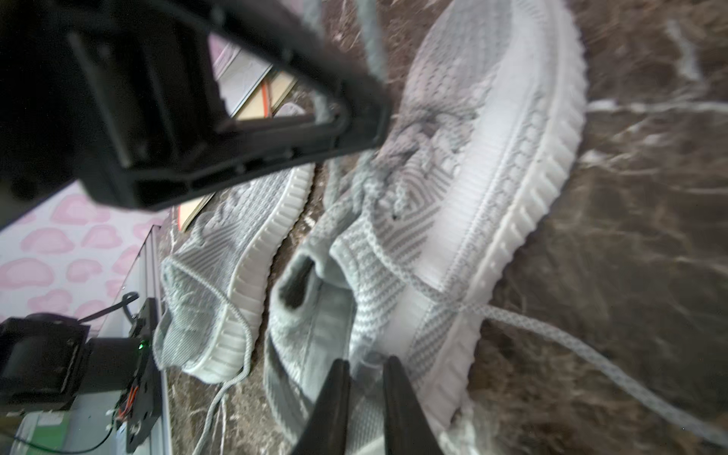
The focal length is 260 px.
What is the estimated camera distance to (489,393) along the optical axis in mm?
117

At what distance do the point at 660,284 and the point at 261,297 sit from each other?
0.808 feet

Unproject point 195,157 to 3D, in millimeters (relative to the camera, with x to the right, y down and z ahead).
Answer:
(-48, -19, 74)

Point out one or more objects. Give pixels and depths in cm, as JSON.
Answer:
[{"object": "collar", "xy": [366, 282], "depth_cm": 9.4}]

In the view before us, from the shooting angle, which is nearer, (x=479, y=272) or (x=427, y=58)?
(x=479, y=272)

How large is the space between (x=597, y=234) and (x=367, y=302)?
10.3cm

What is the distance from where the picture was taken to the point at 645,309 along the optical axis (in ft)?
0.31

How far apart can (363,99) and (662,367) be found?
0.13m

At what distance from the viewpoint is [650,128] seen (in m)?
0.11

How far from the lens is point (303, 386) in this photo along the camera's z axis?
0.347 feet

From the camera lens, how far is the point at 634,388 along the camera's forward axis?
0.09 metres

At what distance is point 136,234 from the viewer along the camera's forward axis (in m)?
0.57

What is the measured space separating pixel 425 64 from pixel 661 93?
105 mm

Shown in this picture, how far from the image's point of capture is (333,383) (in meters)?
0.08

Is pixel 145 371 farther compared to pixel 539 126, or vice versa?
pixel 145 371

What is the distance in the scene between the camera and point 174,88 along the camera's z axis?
2.49 inches

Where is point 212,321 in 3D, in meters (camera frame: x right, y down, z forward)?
(-0.119, 0.070, 0.204)
